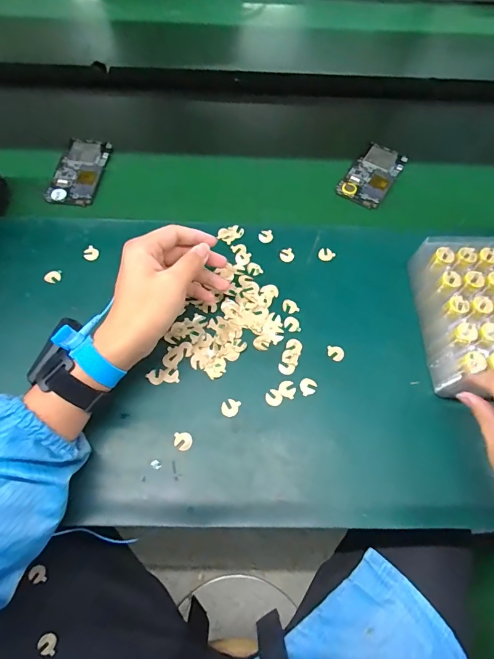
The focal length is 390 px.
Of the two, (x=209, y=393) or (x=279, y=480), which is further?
(x=209, y=393)

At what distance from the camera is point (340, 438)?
39.6 centimetres

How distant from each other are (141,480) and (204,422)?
81 millimetres

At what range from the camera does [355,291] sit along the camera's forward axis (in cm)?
47.0

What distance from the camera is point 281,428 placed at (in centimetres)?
39.8

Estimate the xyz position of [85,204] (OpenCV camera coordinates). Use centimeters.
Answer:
(-22.3, -17.3, 53.5)

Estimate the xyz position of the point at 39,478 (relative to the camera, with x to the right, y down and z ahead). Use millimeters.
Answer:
(-169, 122, 314)

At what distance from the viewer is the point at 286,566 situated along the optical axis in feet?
3.296

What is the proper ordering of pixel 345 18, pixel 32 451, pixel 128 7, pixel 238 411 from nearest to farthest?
pixel 32 451
pixel 238 411
pixel 128 7
pixel 345 18

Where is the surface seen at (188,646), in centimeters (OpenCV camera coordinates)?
(-7.3, 39.1, 47.6)

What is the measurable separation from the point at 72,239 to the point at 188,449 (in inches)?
12.06

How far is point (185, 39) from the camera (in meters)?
0.920

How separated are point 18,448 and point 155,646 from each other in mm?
346

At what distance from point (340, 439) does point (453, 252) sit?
0.242 metres

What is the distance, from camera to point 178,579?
95.5 cm

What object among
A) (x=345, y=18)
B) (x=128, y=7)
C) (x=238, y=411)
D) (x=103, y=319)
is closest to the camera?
(x=103, y=319)

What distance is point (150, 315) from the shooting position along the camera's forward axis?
0.348m

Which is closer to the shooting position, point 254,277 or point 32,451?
point 32,451

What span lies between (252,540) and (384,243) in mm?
861

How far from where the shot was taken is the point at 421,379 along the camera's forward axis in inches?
16.67

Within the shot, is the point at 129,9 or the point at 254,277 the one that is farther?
the point at 129,9

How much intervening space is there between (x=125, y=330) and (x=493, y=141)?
2.804ft

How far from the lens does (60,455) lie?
0.338 metres
